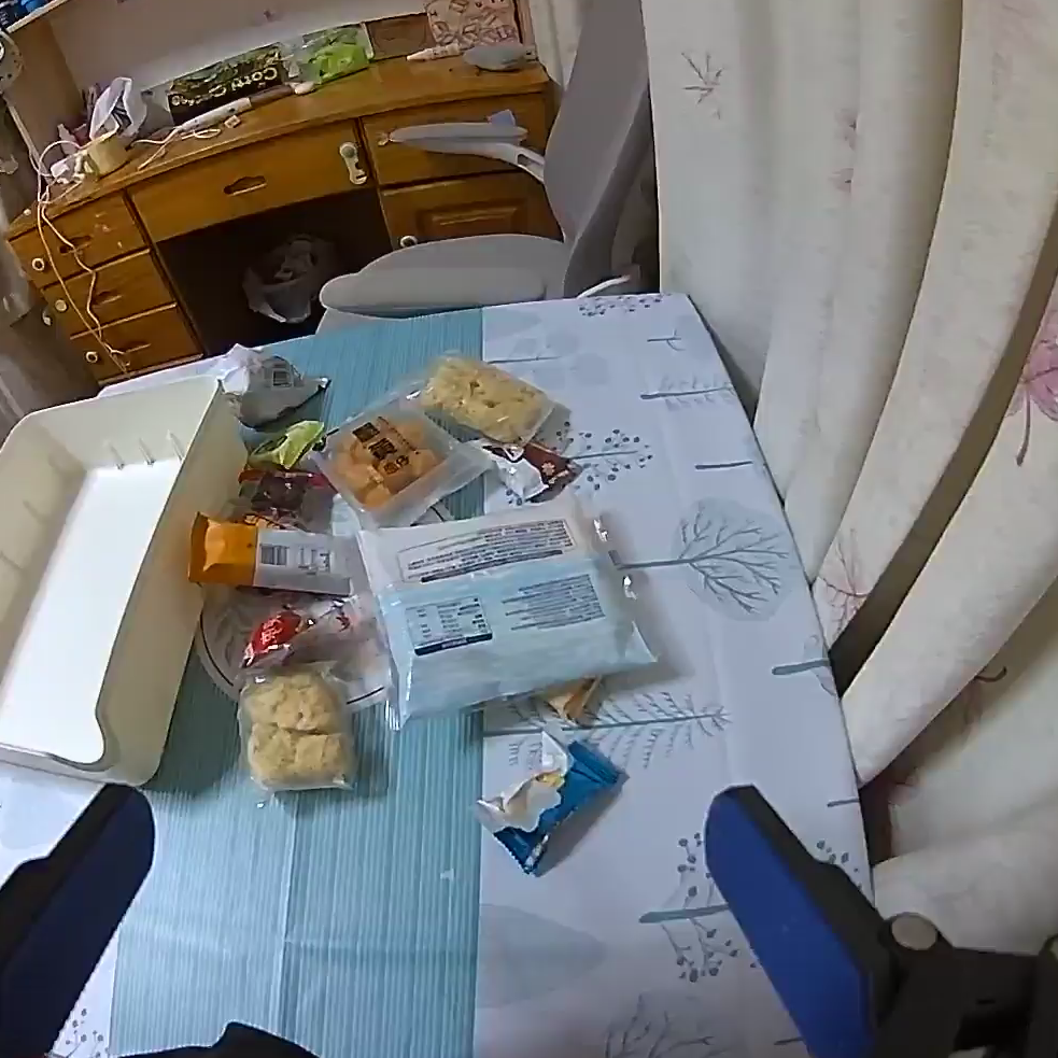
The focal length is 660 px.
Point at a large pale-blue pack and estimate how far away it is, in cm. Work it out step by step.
Position in the image: (504, 633)
Edge pixels: (380, 627), (621, 571)
Apparent size = sqrt((621 - 380)^2 + (627 - 571)^2) = 247 px
Real size ≈ 14.9 cm
Depth = focal length * real size / apparent size = 660 * 14.9 / 247 = 39.8 cm
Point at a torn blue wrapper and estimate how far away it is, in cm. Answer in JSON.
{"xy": [552, 800], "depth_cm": 33.4}
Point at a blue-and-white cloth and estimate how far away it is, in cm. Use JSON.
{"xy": [654, 902], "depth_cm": 31.9}
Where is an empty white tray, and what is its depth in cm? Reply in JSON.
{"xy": [73, 568], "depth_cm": 53.4}
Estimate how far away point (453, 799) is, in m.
0.373
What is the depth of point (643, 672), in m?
0.390
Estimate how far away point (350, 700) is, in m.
0.417
